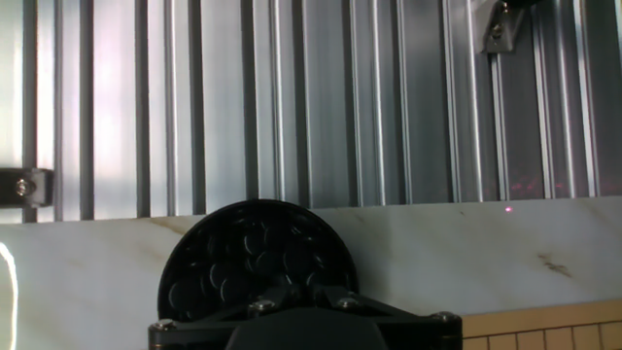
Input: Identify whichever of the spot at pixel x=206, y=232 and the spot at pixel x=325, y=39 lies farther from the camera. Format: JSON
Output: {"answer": "spot at pixel x=325, y=39"}
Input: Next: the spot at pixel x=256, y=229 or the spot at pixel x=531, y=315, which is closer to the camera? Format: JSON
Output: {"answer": "spot at pixel x=256, y=229"}
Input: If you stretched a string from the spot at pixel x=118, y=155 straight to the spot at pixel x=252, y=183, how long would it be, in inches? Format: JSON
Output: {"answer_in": 4.0}
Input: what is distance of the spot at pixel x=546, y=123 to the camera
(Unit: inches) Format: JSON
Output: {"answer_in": 14.5}
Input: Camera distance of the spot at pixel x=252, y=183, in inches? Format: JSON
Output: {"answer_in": 13.4}
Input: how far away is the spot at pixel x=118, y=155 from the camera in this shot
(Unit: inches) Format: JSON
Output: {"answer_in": 13.1}
